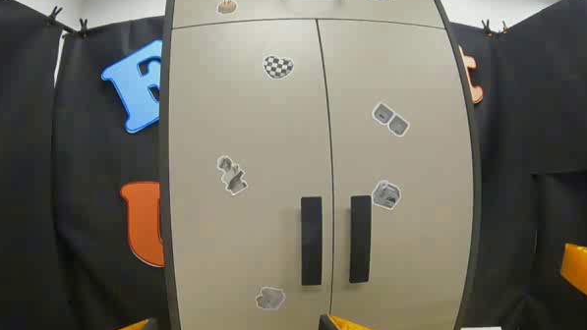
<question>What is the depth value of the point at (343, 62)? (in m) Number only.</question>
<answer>0.527</answer>
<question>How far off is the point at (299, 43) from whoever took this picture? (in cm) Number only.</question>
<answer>52.9</answer>
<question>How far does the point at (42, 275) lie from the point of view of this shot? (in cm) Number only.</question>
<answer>70.1</answer>
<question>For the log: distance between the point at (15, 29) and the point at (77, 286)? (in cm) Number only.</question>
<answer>104.7</answer>
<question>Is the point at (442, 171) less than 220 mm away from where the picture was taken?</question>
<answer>no</answer>
